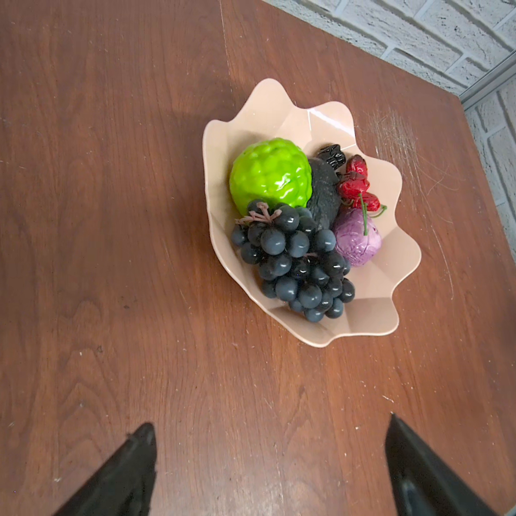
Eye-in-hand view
From the current fingertip position, the bowl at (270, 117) is reached by moving 0.1 centimetres left, 8.2 centimetres up and 27.0 centimetres forward.
The gripper's vertical error to the bumpy green fruit, expressed in its own frame, is 4.4 centimetres up.
Counting only the direction the gripper points, the bumpy green fruit is ahead of the jaw tips by 18.2 centimetres.
